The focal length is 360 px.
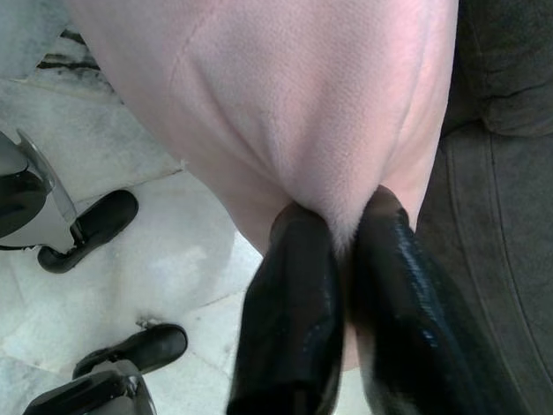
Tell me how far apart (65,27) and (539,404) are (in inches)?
37.32

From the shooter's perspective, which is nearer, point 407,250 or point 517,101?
point 407,250

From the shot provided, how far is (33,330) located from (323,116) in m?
0.73

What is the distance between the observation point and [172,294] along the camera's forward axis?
0.65 m

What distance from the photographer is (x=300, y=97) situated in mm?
67

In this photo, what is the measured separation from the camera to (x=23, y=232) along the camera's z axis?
37.0 centimetres

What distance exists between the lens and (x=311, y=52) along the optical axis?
6.5 cm

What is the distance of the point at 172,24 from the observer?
0.246 ft

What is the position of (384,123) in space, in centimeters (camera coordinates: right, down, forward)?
(2.1, -1.6, 6.7)

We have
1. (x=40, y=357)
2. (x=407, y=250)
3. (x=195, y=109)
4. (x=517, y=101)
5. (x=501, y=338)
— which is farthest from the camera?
(x=40, y=357)

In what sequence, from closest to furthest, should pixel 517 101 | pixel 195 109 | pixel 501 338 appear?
1. pixel 195 109
2. pixel 517 101
3. pixel 501 338

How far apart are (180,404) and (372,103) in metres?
0.70

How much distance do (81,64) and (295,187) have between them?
75.5cm

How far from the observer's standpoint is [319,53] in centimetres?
6.5

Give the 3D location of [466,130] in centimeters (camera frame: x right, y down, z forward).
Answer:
(20.2, -8.2, 37.5)

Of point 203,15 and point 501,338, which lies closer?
point 203,15

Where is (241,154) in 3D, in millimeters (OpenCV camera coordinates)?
(-8, -13, 84)

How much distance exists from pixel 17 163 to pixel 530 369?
575 millimetres

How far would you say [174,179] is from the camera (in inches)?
26.59

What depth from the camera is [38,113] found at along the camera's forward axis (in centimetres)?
64.3

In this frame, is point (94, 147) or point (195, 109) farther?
point (94, 147)

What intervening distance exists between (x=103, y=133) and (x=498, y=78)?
2.058ft

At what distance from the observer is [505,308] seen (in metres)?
0.40
